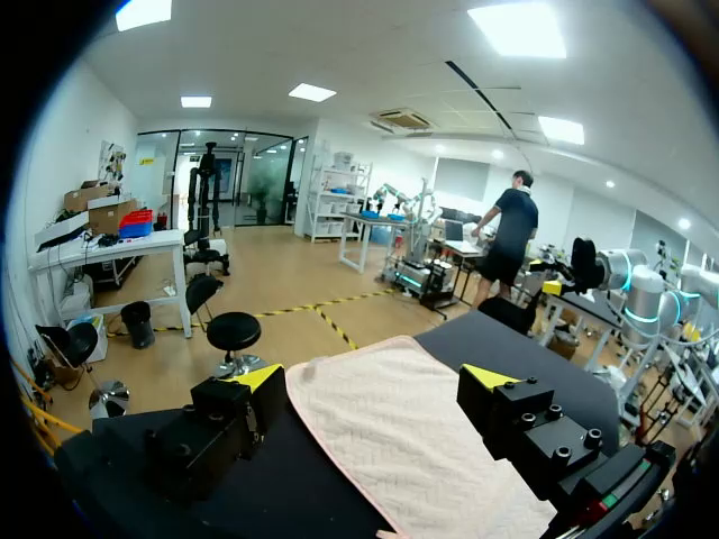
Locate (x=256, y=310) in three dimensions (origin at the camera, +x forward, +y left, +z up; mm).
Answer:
(1745, 898, -259)

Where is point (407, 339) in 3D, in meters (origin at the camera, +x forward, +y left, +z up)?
(0.555, -0.091, -0.148)

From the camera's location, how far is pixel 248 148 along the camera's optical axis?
3.228 meters

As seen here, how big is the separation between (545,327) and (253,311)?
9.431ft

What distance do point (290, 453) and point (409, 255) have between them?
102.23 inches

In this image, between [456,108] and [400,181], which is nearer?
[456,108]

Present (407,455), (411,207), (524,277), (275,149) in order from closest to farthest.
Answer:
(407,455) < (524,277) < (411,207) < (275,149)

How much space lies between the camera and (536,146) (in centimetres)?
209.1

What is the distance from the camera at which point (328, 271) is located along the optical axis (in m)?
2.755

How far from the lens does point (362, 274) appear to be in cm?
286.3

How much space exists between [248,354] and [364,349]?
3.338ft

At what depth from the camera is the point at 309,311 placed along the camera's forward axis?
6.249 ft

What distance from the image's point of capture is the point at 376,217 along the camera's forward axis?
3.085m

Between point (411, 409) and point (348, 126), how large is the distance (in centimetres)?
395.2

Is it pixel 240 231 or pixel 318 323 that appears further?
pixel 240 231

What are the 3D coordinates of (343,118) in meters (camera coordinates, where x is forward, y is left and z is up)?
(3.035, 0.396, 2.442)

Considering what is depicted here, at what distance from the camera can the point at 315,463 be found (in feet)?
0.824

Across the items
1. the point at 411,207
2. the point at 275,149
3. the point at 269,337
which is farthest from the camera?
the point at 275,149

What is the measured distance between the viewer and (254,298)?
6.225 ft

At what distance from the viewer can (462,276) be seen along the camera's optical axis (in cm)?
324.1

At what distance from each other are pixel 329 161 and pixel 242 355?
313.5 cm

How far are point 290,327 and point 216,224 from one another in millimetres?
1422

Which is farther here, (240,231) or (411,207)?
(240,231)
